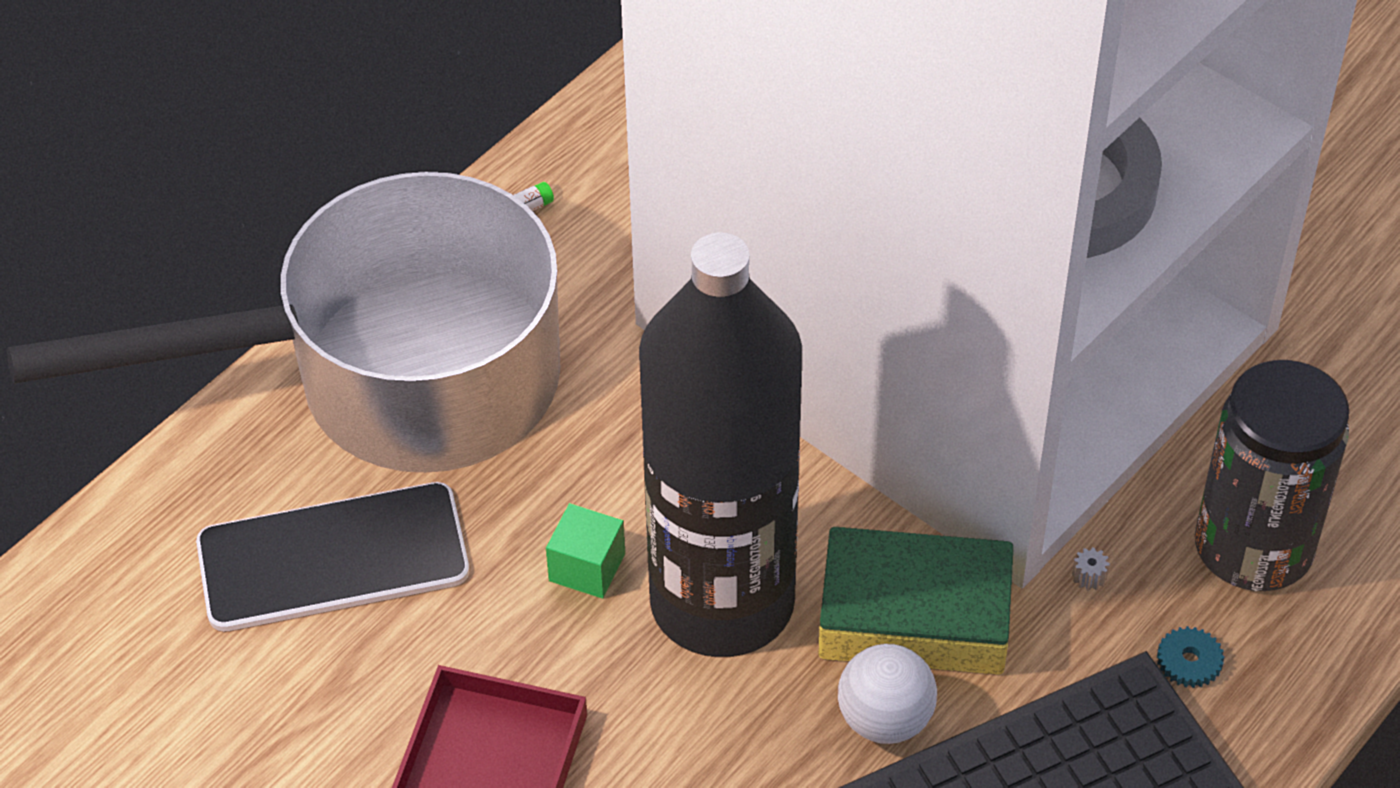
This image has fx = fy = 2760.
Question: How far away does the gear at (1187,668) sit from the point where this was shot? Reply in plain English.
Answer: In camera coordinates, the gear at (1187,668) has a depth of 5.3 ft.

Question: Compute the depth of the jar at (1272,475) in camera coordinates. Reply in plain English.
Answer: The jar at (1272,475) appears at a camera distance of 5.1 ft.

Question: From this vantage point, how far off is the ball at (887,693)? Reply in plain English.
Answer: The distance between the lens and the ball at (887,693) is 5.1 ft.

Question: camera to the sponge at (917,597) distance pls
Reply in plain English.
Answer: As far as I can tell, the sponge at (917,597) is 5.3 ft from the camera.

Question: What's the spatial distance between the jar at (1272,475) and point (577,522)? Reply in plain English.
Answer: Straight-line distance, the jar at (1272,475) to point (577,522): 1.3 ft.

